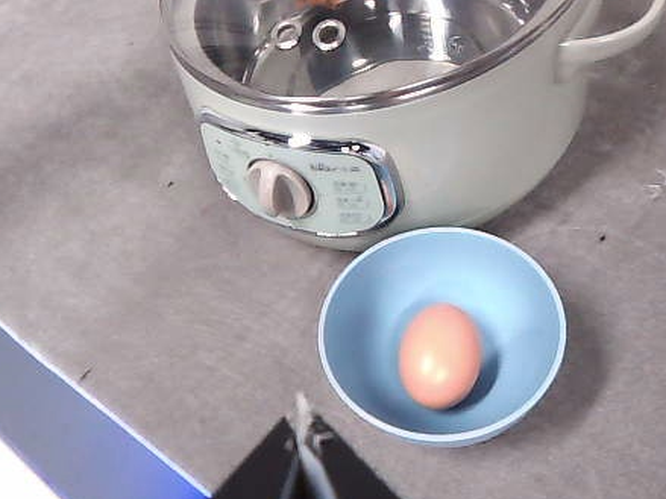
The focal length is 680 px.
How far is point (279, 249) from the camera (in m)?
0.46
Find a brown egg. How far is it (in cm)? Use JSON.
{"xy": [440, 355], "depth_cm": 35.1}
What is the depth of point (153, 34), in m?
0.61
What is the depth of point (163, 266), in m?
0.47
